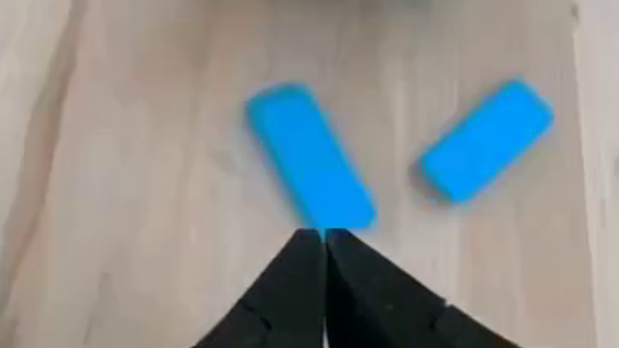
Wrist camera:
The distance from the camera to the spot at pixel <334, 102> is 0.216 meters.
Looking through the camera, the spot at pixel <214, 92> is about 0.209 meters away.
Looking through the camera, the spot at pixel <446, 205> is about 0.213 meters away.
Weighing the spot at pixel <343, 21> against the spot at pixel <52, 264> for camera distance, the nearer is the spot at pixel <52, 264>.
In camera coordinates, the spot at pixel <384, 96> has a depth of 0.220 meters.
